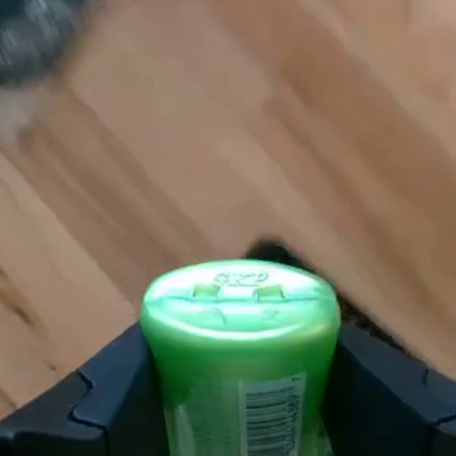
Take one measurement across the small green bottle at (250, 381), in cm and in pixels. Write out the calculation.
Real size ≈ 3.1 cm
Endpoints: (159, 383), (326, 380)
Size in the image = √((326 - 159)² + (383 - 380)²) = 167 px
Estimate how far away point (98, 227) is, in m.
0.238
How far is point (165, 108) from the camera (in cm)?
23.1
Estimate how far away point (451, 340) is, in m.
0.205
